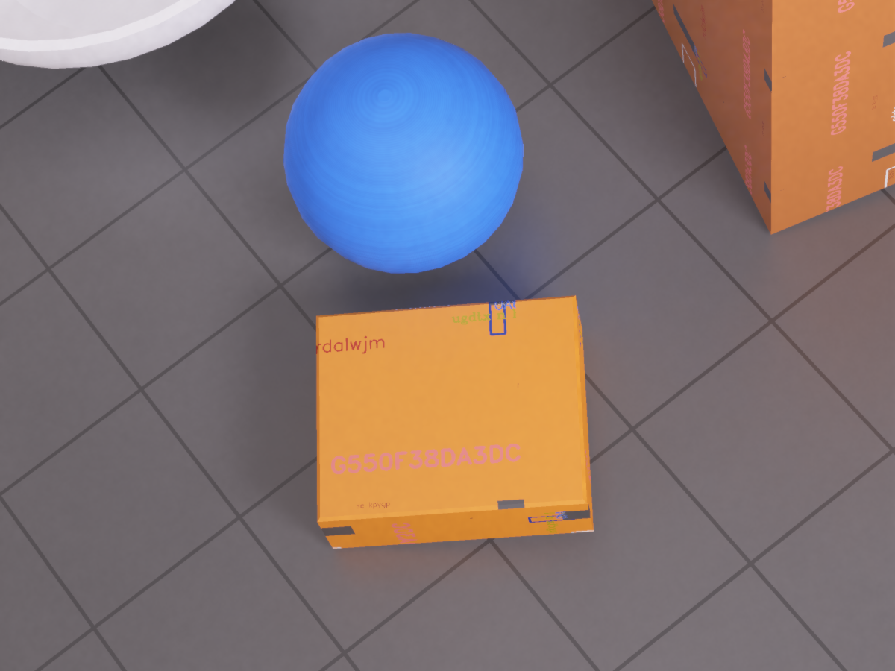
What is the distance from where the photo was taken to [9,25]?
0.577m

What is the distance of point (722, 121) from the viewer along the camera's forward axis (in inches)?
21.20

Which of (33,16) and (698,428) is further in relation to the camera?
(33,16)

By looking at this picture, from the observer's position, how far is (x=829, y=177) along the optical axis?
52.0cm

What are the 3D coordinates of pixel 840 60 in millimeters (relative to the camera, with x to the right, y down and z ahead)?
(83, -58, 470)

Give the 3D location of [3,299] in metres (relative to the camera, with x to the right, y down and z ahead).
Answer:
(-0.112, -0.009, 0.558)

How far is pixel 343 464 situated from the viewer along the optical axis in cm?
50.5

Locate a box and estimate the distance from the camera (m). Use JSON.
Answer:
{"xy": [452, 423], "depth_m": 0.505}

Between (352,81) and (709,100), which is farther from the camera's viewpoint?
(709,100)

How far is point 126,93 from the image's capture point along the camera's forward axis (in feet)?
1.891

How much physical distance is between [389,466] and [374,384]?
0.067 ft

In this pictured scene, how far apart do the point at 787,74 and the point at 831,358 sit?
8.4cm

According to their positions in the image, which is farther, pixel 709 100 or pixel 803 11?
pixel 709 100

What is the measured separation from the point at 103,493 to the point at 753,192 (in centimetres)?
17.3

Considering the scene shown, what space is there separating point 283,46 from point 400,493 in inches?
5.42

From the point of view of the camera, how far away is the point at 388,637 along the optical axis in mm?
510

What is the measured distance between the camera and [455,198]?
50.4cm

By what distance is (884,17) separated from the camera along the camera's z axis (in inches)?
18.16
